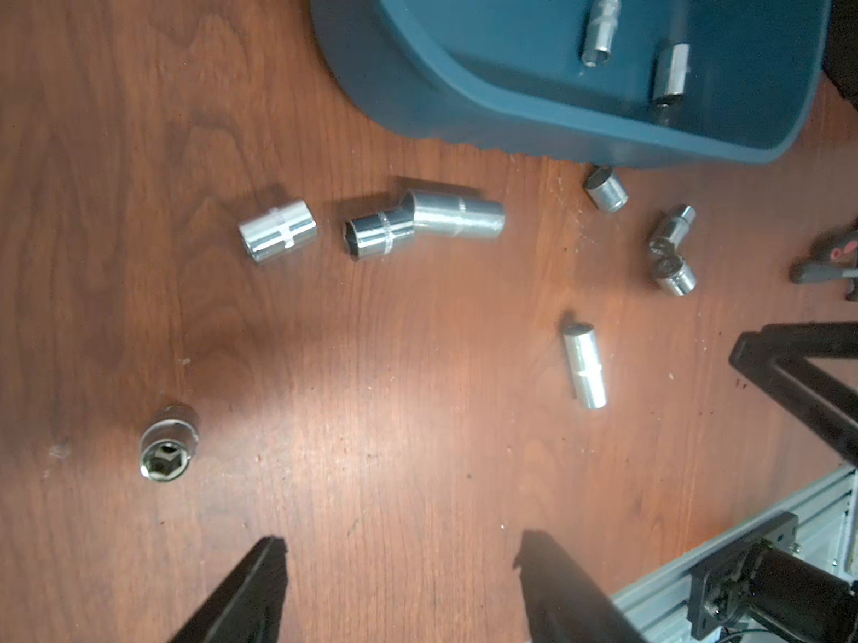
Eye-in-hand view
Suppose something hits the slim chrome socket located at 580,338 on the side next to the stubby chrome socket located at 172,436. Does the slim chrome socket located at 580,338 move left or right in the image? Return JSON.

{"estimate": "right"}

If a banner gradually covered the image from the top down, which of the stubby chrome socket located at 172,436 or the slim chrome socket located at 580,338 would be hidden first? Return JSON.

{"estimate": "the slim chrome socket"}

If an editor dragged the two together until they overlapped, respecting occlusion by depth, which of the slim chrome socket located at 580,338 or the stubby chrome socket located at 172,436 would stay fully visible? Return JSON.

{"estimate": "the stubby chrome socket"}

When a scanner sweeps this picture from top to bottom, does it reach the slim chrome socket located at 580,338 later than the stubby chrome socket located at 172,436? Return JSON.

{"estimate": "no"}

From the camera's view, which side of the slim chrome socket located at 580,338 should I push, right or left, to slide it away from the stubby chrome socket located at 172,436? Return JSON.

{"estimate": "left"}

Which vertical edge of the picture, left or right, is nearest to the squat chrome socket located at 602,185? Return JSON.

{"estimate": "right"}

